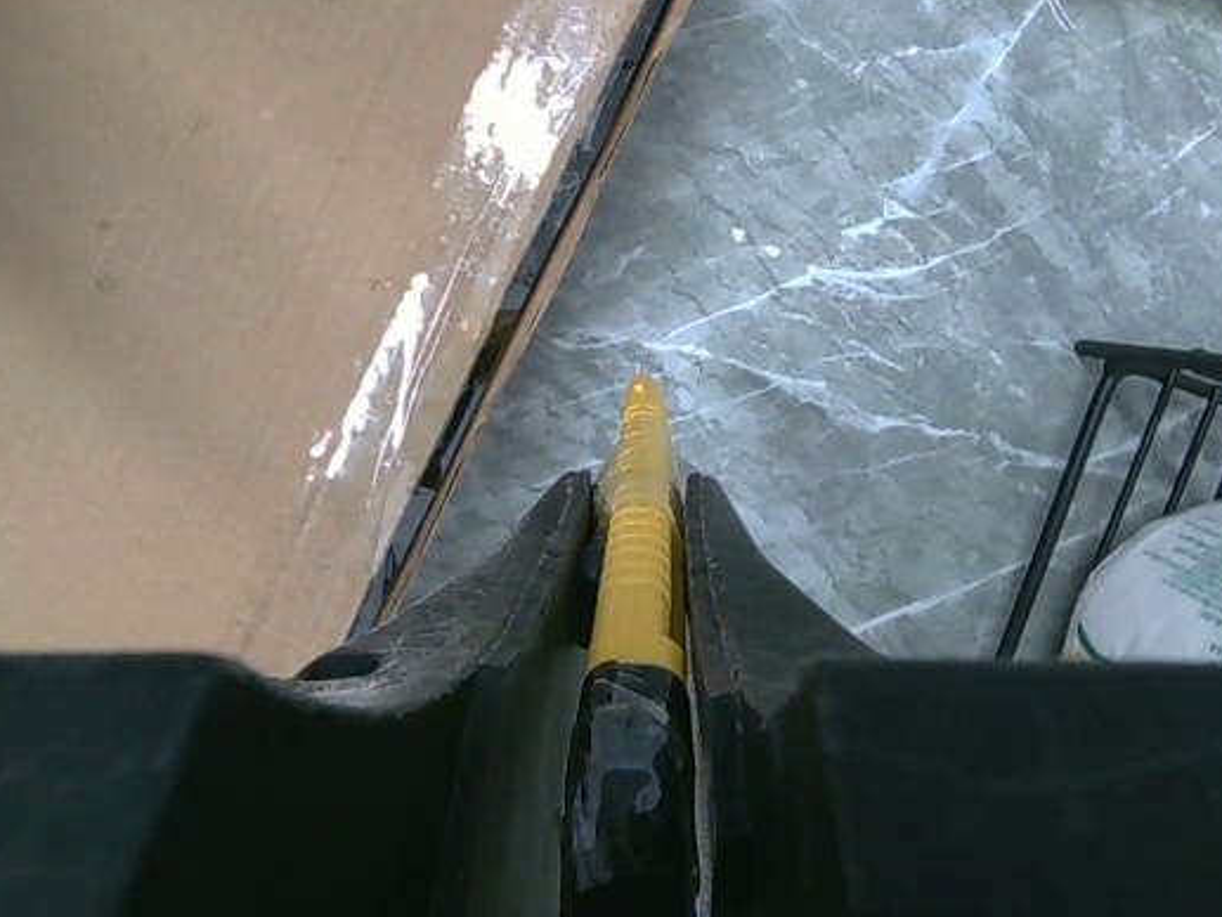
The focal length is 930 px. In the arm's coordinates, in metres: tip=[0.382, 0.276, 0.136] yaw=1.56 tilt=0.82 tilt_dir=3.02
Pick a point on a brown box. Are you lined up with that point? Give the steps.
Brown box: at (256, 93)
Going straight down, the gripper lands at: (636, 497)
Gap right in the image ≈ -0.074 m
Gap up in the image ≈ 0.074 m
Image right, in the arm's axes = (cos(yaw), sin(yaw)) = (cos(1.56), sin(1.56)) = (0.011, 1.000)
Image up, in the arm's axes = (-sin(yaw), cos(yaw)) = (-1.000, 0.011)
Move = gap right × image right + gap up × image up = -0.074 × (0.011, 1.000) + 0.074 × (-1.000, 0.011) = (-0.075, -0.073) m
Goal = tip + move = (0.382, 0.276) + (-0.075, -0.073) = (0.307, 0.203) m
Distance to move = √((-0.075)² + (-0.073)²) = 0.105 m
Lined up (within 0.02 m)? 0.105 ≥ 0.02, so no
